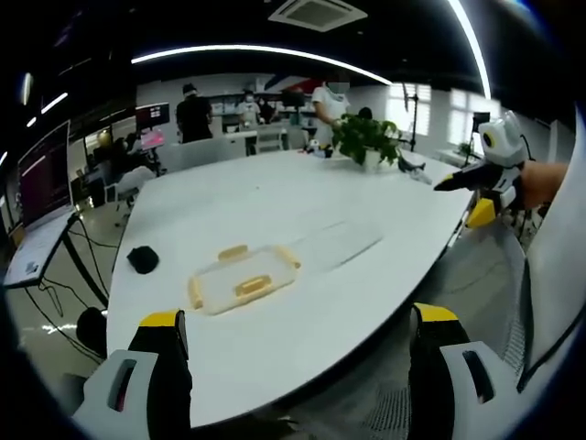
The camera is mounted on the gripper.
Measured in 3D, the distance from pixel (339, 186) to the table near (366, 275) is 0.45 m.
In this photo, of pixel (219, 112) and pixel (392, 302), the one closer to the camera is pixel (392, 302).
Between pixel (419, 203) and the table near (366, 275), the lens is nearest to the table near (366, 275).
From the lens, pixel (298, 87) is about 4.75 m away.
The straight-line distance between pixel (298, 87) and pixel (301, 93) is 1.69 m.
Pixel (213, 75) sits 3.45 m from the camera.
